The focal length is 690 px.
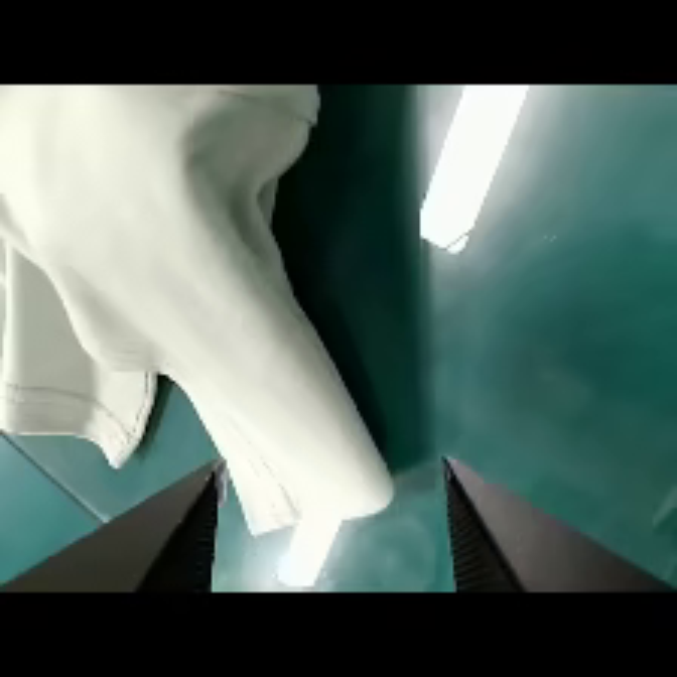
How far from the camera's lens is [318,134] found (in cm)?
16.1

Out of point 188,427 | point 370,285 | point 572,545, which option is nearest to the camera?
point 572,545

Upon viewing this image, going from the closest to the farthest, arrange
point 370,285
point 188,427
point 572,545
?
point 572,545
point 370,285
point 188,427

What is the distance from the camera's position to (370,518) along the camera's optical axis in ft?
0.650

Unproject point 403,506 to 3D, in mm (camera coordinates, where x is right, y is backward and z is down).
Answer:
(30, -188, 35)

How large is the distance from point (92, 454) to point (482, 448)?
167 mm

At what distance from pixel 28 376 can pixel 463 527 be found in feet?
0.535

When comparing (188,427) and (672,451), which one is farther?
(188,427)

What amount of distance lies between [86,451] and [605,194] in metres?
0.214

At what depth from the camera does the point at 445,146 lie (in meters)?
0.144

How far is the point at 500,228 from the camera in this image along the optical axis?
14.3cm

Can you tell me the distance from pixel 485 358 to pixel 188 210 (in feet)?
0.244

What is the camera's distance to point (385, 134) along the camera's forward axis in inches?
5.93

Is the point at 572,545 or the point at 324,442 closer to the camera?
the point at 572,545

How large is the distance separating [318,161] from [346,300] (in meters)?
0.034

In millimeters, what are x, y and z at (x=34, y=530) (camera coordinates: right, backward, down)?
(-125, -333, 74)

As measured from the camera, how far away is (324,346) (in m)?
0.183

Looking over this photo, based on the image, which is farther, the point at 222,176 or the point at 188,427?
the point at 188,427

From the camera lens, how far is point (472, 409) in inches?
6.43

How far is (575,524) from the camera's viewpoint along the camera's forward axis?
159 mm

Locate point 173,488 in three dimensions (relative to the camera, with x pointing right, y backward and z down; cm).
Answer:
(-2.6, -14.9, 2.4)

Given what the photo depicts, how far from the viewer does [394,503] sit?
190mm
